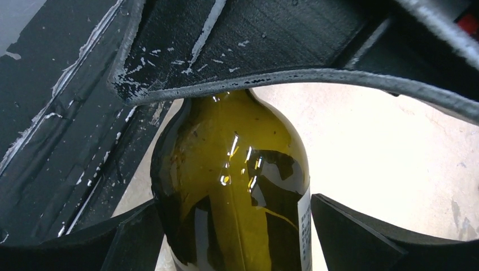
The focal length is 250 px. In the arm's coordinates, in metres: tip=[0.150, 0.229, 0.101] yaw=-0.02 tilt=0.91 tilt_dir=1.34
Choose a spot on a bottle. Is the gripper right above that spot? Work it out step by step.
Bottle: pixel (230, 171)
Where the gripper would land: (240, 198)
Gap right in the image ≈ -0.019 m
Gap up in the image ≈ 0.015 m
Image right, in the arm's axes = (cos(yaw), sin(yaw)) = (cos(-0.02), sin(-0.02)) = (1.000, -0.020)
Image up, in the arm's axes = (-sin(yaw), cos(yaw)) = (0.020, 1.000)
Move = gap right · image right + gap up · image up = -0.019 · (1.000, -0.020) + 0.015 · (0.020, 1.000) = (-0.019, 0.015) m
Target = tip + move = (0.150, 0.229) + (-0.019, 0.015) = (0.131, 0.244) m
Distance to move = √((-0.019)² + 0.015²) = 0.024 m
Lined up (within 0.02 m)? 0.024 ≥ 0.02, so no
